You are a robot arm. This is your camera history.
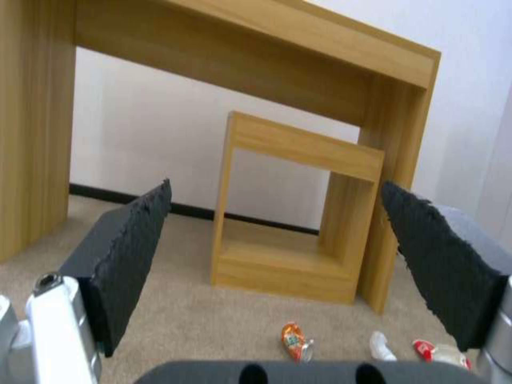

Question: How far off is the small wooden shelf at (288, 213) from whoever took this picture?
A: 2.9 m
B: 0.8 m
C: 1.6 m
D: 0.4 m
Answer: C

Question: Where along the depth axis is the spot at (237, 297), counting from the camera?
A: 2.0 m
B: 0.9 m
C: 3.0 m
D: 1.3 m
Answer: B

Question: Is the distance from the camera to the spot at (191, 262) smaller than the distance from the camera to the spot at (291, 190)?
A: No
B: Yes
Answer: B

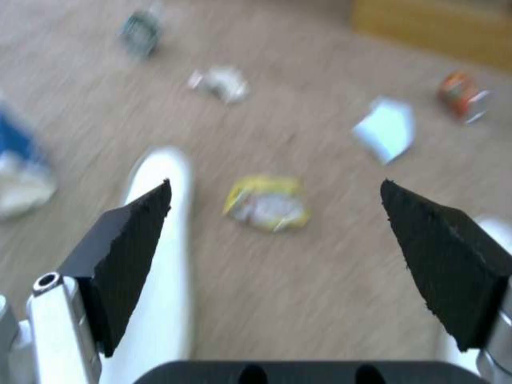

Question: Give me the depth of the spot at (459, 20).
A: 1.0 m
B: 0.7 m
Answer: B

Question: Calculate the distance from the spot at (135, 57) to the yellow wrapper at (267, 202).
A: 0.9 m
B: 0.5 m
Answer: B

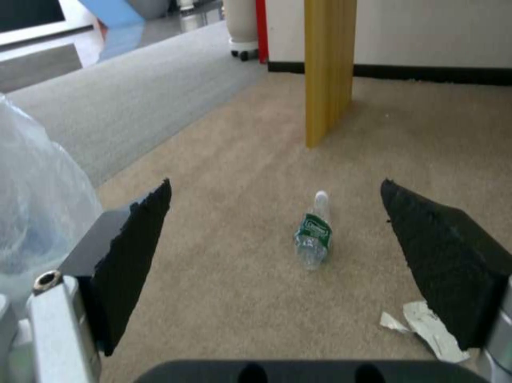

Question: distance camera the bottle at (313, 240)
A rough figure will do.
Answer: 0.5 m.

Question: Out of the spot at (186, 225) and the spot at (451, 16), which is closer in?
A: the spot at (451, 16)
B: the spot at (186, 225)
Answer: B

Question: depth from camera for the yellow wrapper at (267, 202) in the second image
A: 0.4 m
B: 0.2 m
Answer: A

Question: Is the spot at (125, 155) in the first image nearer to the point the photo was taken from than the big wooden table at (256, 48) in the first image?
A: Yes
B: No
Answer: B

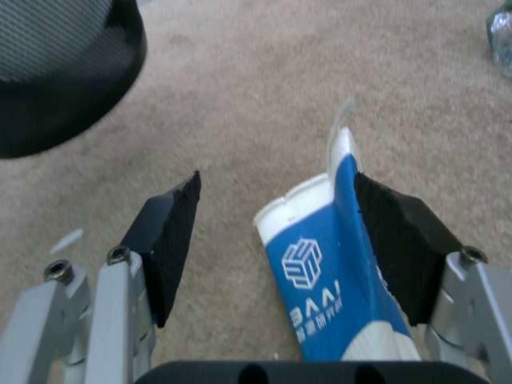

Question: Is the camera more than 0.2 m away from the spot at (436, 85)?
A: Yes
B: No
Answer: A

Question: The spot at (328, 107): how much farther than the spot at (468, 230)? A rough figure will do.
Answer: 0.1 m.

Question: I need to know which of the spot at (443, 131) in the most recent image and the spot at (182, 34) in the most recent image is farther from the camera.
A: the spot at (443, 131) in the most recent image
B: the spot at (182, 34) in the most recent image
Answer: B

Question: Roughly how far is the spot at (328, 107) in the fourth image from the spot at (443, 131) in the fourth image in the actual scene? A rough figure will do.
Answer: 0.1 m.

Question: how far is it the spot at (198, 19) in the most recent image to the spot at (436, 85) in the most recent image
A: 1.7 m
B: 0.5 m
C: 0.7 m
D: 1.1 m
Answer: B

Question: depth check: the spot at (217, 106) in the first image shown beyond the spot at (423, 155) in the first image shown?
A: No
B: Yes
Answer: A

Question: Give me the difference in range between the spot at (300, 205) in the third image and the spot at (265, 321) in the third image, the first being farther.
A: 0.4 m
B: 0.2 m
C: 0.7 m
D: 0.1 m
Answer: B

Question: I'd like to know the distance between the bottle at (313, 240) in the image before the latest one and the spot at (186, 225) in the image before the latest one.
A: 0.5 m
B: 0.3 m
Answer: B

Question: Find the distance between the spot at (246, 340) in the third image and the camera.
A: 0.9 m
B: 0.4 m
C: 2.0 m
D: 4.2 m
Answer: B

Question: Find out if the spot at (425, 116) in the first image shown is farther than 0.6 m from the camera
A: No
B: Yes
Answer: B

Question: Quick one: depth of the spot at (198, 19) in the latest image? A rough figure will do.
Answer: 0.5 m.

